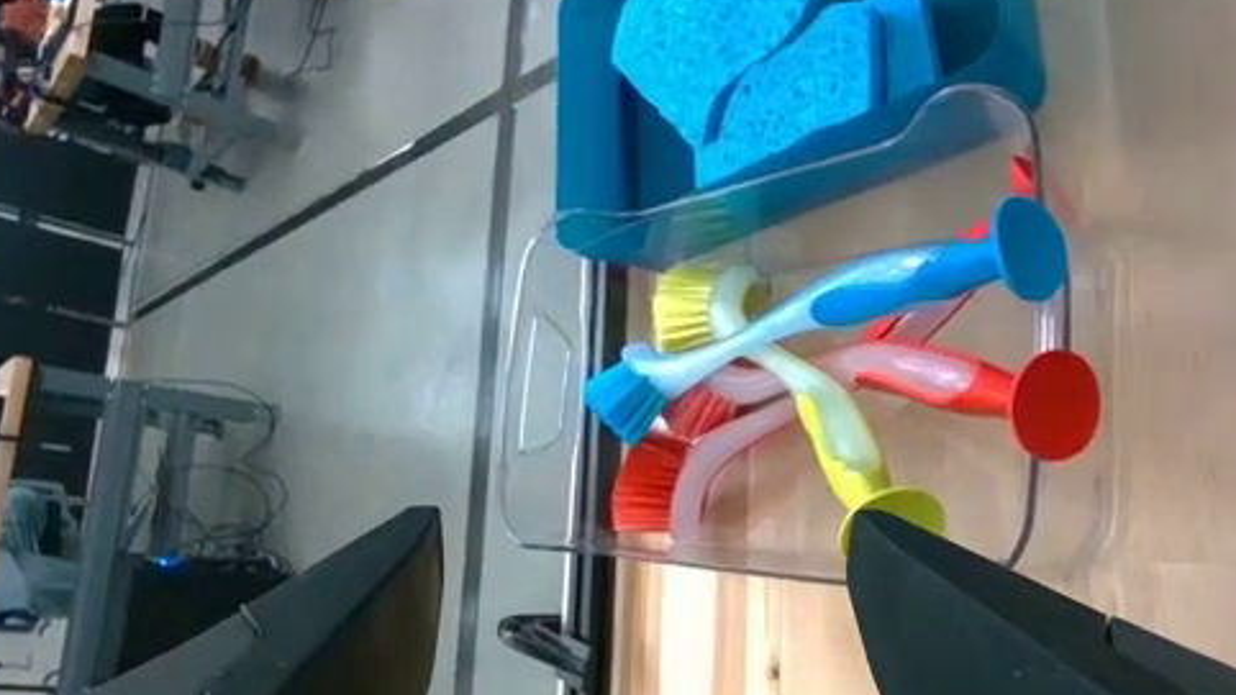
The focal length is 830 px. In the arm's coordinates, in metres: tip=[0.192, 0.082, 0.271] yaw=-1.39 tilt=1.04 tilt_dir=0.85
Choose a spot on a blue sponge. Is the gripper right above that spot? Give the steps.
Blue sponge: pixel (811, 85)
Where the gripper would land: (1195, 676)
Gap right in the image ≈ -0.078 m
Gap up in the image ≈ 0.274 m
Image right, in the arm's axes = (cos(yaw), sin(yaw)) = (cos(-1.39), sin(-1.39)) = (0.180, -0.984)
Image up, in the arm's axes = (-sin(yaw), cos(yaw)) = (0.984, 0.180)
Move = gap right × image right + gap up × image up = -0.078 × (0.180, -0.984) + 0.274 × (0.984, 0.180) = (0.256, 0.126) m
Target = tip + move = (0.192, 0.082) + (0.256, 0.126) = (0.448, 0.208) m
Length of the move = √(0.256² + 0.126²) = 0.285 m
Lined up (within 0.02 m)? 0.285 ≥ 0.02, so no
